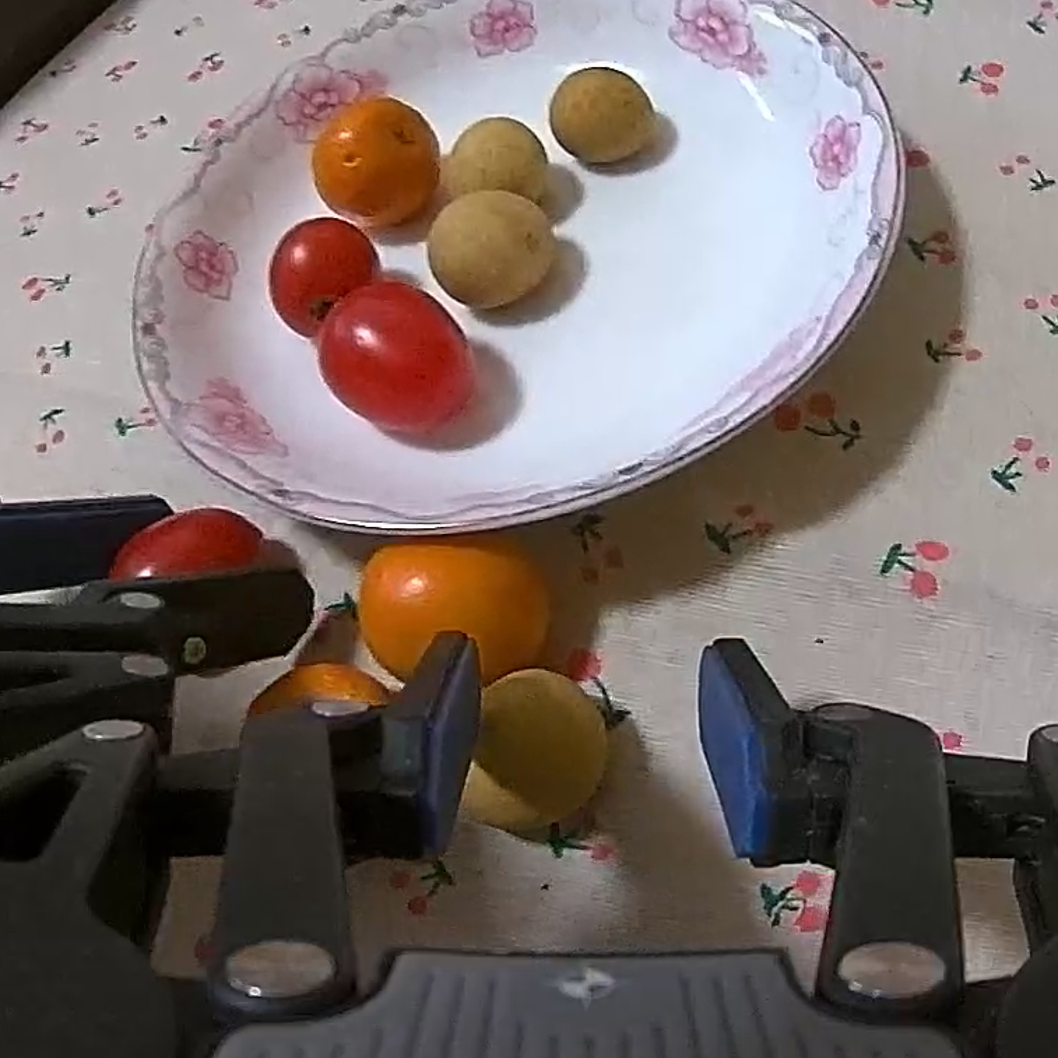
<question>Which half of the photo, left or right, would you crop off to keep the part of the flowered plate @ (717, 264)?</question>
<answer>left</answer>
<question>To set a cup down right next to the flowered plate @ (717, 264), which side of the image should it go on, right or left?</question>
<answer>right</answer>
